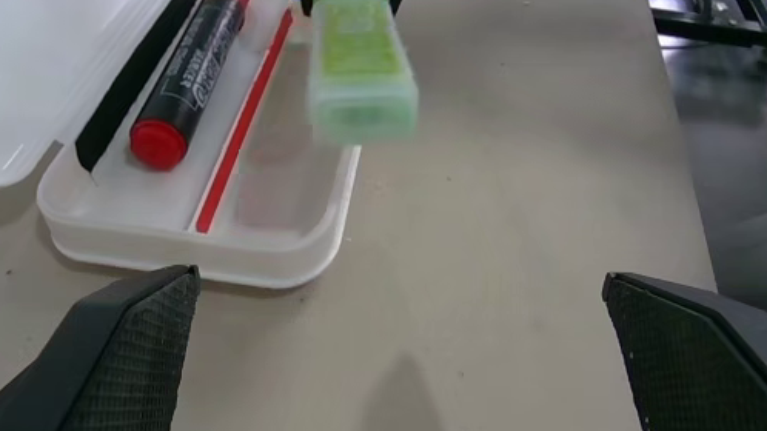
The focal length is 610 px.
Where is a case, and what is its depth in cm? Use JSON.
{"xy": [87, 16], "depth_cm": 21.0}
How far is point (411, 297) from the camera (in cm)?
17.4
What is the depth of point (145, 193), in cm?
20.1
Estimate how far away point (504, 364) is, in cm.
16.2
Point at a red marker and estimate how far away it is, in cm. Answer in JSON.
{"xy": [162, 133], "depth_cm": 19.8}
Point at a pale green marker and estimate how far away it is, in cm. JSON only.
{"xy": [364, 97], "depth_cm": 13.9}
